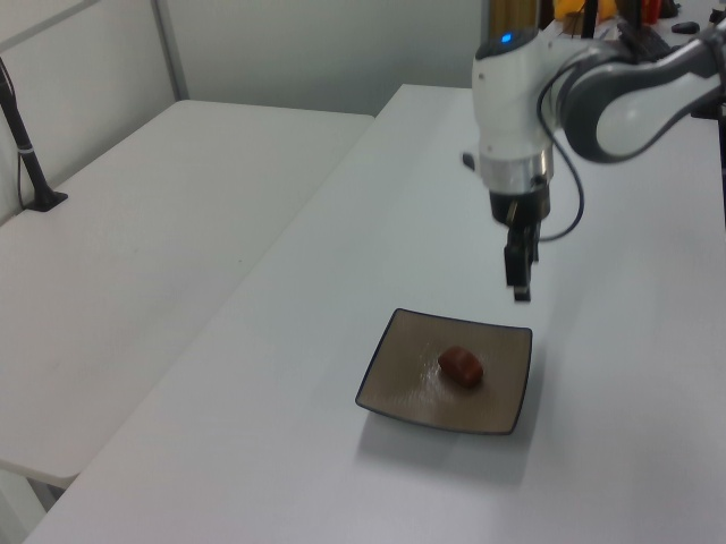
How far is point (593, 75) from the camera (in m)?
0.718
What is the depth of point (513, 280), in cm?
89.1
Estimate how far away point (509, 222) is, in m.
0.875
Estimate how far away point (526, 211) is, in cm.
85.9
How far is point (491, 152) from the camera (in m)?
0.819
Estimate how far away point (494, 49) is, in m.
0.757
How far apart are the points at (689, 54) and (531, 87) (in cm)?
15.8
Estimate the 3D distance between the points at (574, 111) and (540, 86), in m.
0.070
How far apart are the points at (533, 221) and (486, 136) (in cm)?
12.9
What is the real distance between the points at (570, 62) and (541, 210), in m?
0.183
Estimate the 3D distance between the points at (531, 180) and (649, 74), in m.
0.183
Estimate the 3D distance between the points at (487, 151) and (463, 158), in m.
0.089
